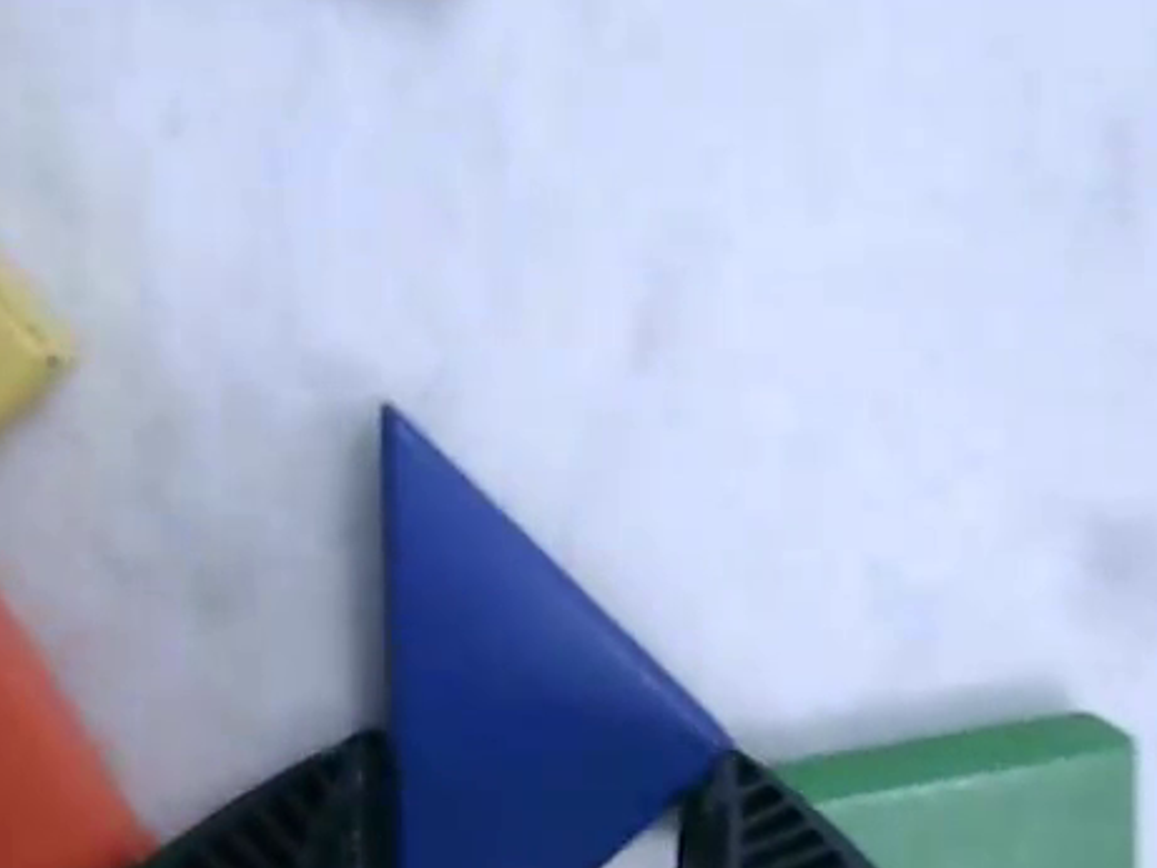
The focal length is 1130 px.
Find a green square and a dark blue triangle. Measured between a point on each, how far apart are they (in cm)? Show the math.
Green square: at (1000, 826), depth ≈ 10.4 cm
Dark blue triangle: at (540, 728), depth ≈ 10.5 cm
Difference across the image ≈ 4.3 cm
Depth difference = 10.5 - 10.4 = 0.1 cm
Distance = √(difference across the image² + depth difference²) = √(4.3² + 0.1²) = 4.3 cm
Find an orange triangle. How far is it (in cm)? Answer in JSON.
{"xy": [6, 816], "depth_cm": 10.5}
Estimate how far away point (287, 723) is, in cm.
10.8
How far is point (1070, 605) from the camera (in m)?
0.105
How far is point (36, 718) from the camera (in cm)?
10.3
